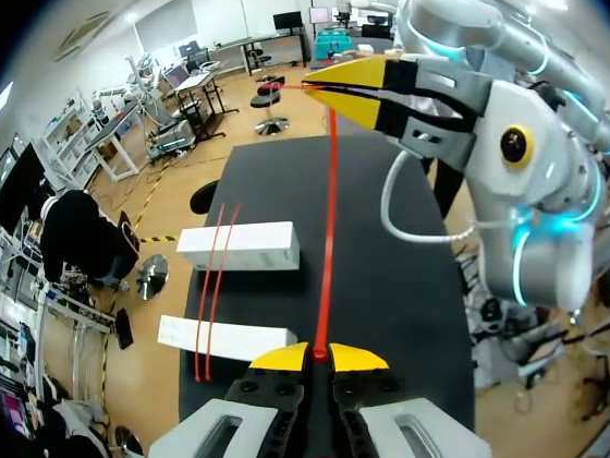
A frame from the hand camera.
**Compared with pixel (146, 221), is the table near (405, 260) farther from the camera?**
Nope.

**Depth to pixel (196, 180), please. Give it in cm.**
204.3 centimetres.

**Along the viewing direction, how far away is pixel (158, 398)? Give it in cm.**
98.8 centimetres.

